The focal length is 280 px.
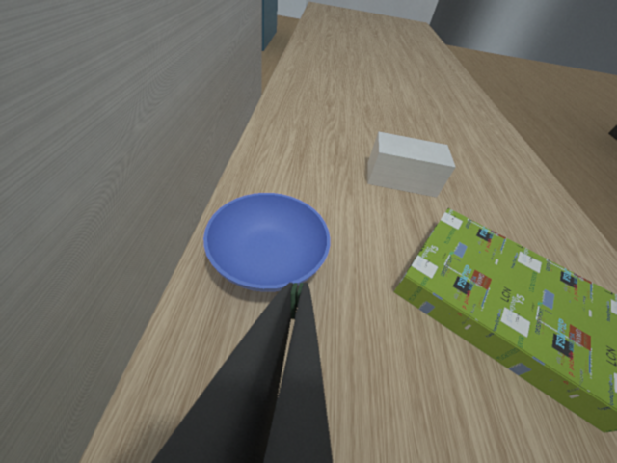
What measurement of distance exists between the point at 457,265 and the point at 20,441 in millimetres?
558

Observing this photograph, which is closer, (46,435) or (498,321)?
(498,321)

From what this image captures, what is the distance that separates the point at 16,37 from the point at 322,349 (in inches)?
16.46

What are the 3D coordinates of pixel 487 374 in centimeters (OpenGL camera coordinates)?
(14.5, -11.6, -22.6)

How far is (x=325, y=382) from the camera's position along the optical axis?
20.7cm

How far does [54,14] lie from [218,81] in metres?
0.557

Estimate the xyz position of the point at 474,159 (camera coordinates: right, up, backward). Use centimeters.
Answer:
(27.1, 11.7, -45.5)

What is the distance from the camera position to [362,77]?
2.097 feet

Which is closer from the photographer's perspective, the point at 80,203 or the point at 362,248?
the point at 362,248

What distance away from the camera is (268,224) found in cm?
29.4

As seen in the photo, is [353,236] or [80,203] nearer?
[353,236]

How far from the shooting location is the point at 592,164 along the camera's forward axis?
201.0 centimetres

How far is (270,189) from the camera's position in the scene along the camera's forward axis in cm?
34.3

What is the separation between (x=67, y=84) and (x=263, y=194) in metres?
0.289

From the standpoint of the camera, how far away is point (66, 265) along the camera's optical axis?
37.8 centimetres

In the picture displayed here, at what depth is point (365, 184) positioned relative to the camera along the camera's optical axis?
0.373 metres

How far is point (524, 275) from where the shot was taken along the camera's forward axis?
0.262 m

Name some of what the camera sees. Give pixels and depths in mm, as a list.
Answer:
- block (410,164): 344 mm
- book (521,313): 233 mm
- bowl (266,241): 283 mm
